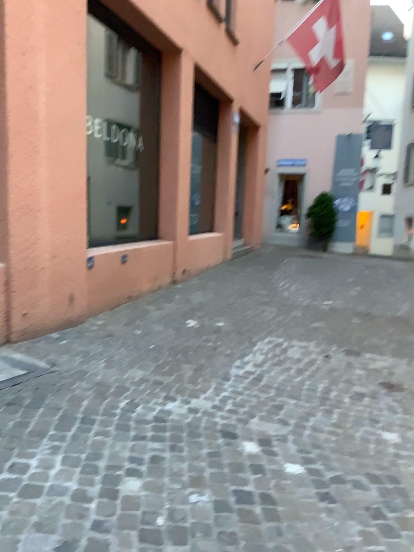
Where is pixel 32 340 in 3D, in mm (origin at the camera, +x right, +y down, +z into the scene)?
(-1396, 568, 3676)

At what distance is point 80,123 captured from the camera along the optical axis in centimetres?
394

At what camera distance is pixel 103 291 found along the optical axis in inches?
183

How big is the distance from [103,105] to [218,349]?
252 centimetres

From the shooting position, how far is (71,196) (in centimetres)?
396

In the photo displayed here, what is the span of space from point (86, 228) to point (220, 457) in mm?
2587

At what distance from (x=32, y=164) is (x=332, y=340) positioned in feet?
10.3

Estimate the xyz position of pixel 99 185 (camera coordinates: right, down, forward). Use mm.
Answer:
(-1026, -810, 4391)

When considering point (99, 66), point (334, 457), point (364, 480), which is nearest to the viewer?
point (364, 480)

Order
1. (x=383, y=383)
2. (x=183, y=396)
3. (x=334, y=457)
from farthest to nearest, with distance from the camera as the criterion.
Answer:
(x=383, y=383)
(x=183, y=396)
(x=334, y=457)

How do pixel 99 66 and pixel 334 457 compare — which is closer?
pixel 334 457

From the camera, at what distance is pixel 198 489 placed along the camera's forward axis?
6.64 ft

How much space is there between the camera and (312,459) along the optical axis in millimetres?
2391

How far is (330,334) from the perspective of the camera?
468 cm

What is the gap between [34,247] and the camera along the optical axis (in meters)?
3.69

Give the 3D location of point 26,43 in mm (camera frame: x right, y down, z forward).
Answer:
(-1364, -1716, 3463)

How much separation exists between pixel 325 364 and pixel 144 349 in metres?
1.52

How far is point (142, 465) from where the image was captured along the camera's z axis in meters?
2.14

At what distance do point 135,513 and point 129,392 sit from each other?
1.10m

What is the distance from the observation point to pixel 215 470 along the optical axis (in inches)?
86.1

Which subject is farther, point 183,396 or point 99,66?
point 99,66

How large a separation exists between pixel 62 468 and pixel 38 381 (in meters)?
0.97

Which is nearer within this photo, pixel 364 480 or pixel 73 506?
pixel 73 506
